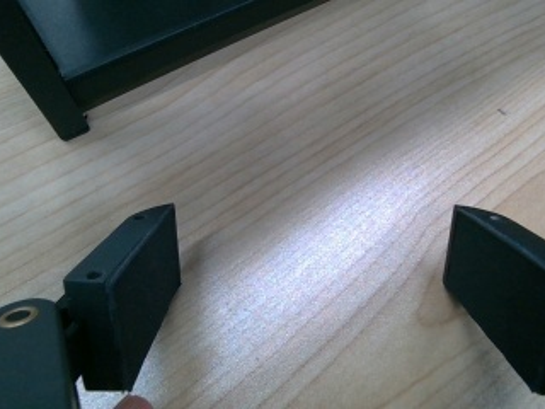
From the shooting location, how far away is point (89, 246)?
15.3cm

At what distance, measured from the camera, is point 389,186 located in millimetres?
164

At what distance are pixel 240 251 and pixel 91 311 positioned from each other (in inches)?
3.28

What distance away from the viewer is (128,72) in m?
0.195

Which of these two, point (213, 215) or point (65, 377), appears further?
point (213, 215)

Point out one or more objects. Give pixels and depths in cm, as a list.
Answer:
- black rack (63, 87): 16.4 cm

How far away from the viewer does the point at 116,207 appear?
6.41 inches

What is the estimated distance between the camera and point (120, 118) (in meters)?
0.189

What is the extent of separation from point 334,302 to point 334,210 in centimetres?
4.0

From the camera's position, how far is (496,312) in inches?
3.47

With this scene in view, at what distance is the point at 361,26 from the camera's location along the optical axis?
22.5 cm

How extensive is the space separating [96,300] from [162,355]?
0.071 metres

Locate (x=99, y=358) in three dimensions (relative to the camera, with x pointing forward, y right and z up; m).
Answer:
(0.072, -0.034, -0.030)

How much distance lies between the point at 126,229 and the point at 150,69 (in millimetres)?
138

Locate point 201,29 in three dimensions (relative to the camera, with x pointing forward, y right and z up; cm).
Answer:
(20.3, -3.9, 9.6)

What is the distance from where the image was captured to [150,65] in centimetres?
19.9

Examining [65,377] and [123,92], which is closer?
[65,377]

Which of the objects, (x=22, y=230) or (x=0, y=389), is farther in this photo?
(x=22, y=230)
